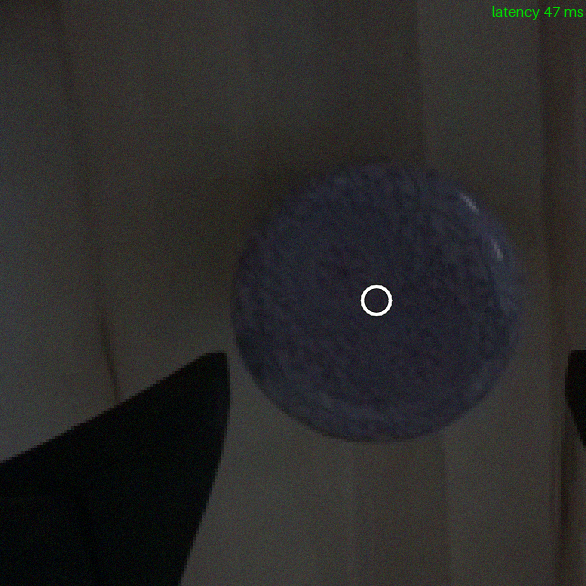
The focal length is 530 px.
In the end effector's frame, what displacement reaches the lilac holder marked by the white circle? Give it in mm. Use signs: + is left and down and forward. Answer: +8, -16, +6
